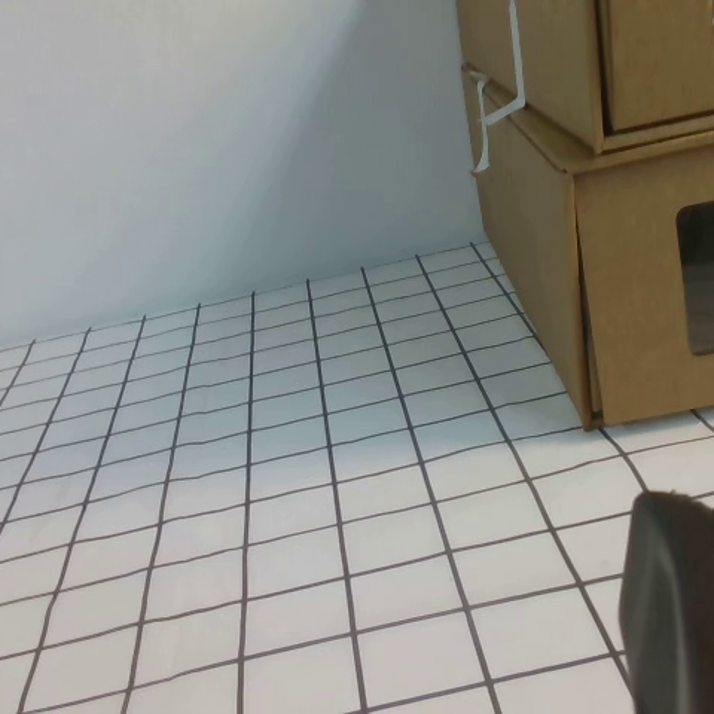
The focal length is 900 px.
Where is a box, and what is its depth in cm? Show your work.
Location: (603, 237)
Edge pixels: (655, 144), (657, 415)
Apparent size = √((657 − 655)² + (415 − 144)²) = 271 px
Actual size ≈ 13.9 cm
Distance from the camera = focal length × actual size ÷ apparent size = 900 × 13.9 ÷ 271 = 46.2 cm
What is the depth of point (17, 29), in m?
0.675
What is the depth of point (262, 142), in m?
0.728
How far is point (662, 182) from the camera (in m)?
0.426
